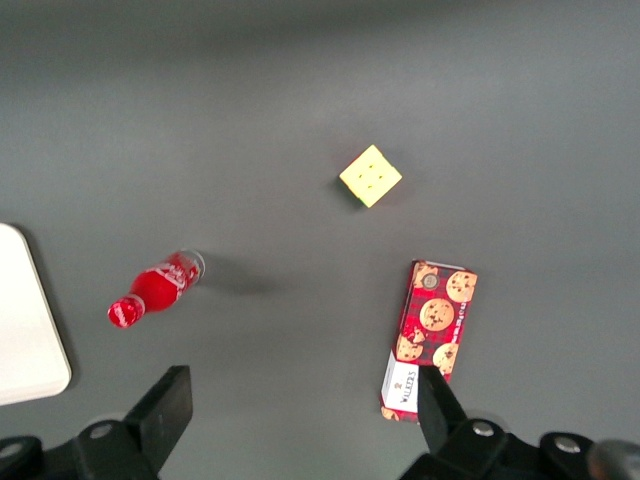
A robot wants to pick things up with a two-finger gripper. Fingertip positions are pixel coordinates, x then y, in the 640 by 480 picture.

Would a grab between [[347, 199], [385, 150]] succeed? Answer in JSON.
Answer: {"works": true}

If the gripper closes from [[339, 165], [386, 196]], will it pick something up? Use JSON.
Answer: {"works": true}

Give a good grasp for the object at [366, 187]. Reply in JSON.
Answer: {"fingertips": [[346, 197], [388, 156]]}

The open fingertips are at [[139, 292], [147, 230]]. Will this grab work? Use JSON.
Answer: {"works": false, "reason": "finger_hits_object"}

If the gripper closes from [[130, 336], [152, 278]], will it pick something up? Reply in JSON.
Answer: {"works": true}

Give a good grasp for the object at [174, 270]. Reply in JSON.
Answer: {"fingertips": [[129, 277], [146, 330]]}

